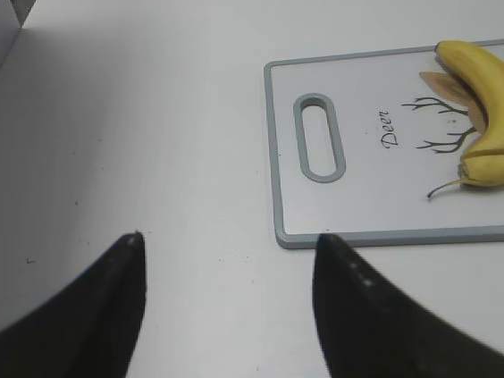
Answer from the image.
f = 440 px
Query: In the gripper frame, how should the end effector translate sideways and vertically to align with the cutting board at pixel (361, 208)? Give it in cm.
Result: 11.2 right, 10.0 down
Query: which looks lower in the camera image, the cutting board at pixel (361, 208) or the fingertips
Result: the fingertips
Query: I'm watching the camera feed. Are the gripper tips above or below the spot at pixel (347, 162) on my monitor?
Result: below
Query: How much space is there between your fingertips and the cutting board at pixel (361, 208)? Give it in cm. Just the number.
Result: 26.8
